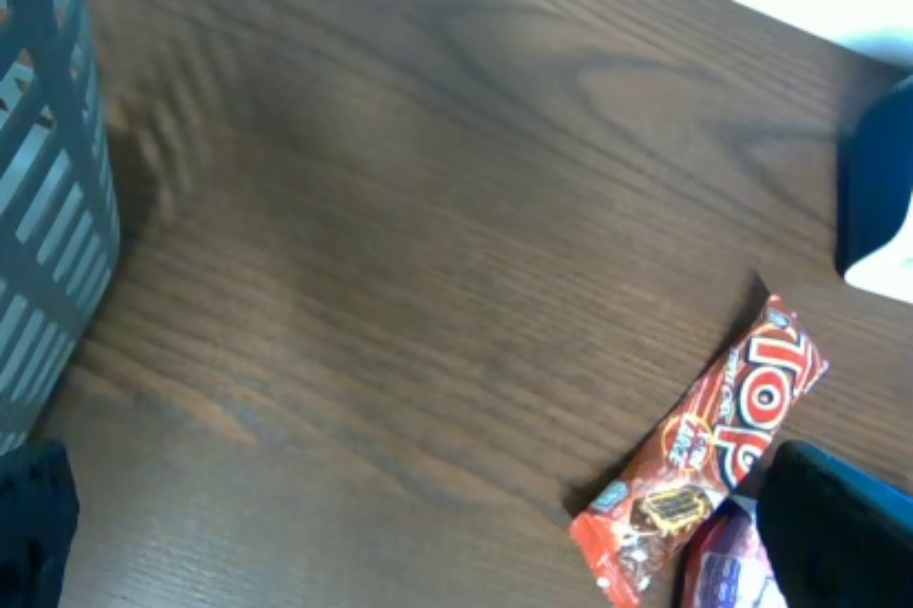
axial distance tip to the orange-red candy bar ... 19.5 centimeters
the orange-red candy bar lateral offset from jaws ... right: 14.3 centimeters
